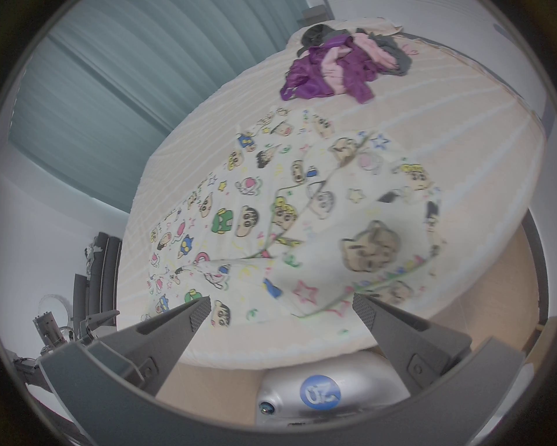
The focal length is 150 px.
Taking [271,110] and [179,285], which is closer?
[179,285]

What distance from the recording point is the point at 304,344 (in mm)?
146

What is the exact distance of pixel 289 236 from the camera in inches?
7.69

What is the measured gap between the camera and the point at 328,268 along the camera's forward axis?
136 mm

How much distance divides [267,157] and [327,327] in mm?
283

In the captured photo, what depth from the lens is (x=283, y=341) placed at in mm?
154

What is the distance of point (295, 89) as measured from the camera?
1.004 feet

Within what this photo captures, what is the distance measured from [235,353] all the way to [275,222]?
0.204m

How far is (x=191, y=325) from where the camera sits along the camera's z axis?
6.5 centimetres

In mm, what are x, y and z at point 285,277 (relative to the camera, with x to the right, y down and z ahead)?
(7, 57, 153)

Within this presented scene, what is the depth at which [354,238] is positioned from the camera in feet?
0.412

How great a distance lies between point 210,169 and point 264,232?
274 millimetres

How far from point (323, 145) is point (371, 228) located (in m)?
0.152

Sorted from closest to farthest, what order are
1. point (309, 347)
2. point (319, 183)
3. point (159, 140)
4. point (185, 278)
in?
point (309, 347), point (319, 183), point (185, 278), point (159, 140)

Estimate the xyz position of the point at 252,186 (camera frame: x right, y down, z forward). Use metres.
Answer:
(-0.047, -0.065, 0.263)

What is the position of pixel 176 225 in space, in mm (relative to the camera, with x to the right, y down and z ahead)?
(-265, 5, 345)

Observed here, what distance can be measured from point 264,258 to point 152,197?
2.209ft

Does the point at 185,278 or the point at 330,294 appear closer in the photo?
the point at 330,294

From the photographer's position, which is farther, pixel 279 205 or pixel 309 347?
pixel 279 205

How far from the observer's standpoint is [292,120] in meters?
0.263

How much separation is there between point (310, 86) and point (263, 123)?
0.501 feet

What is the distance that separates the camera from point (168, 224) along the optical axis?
0.368 meters

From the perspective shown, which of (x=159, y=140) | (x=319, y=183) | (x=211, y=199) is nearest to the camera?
(x=319, y=183)
